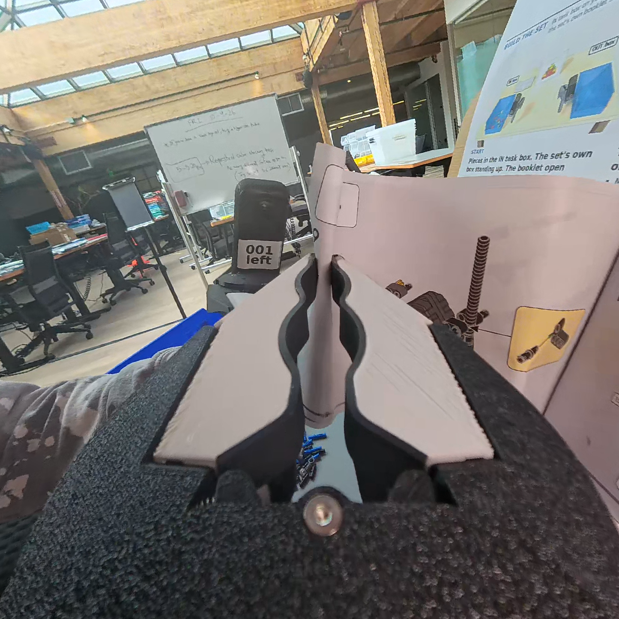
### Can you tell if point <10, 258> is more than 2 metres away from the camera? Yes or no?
yes

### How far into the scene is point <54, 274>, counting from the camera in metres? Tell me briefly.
Along the camera's viewing axis, point <54, 274> is 3.5 metres out.

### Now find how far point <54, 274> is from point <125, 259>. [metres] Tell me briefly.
The vector from point <125, 259> to point <54, 274> has a length of 1.2 metres.

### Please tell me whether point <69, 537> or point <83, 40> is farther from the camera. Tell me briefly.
Comparing point <83, 40> and point <69, 537>, the more distant object is point <83, 40>.

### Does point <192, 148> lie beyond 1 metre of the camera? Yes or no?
yes

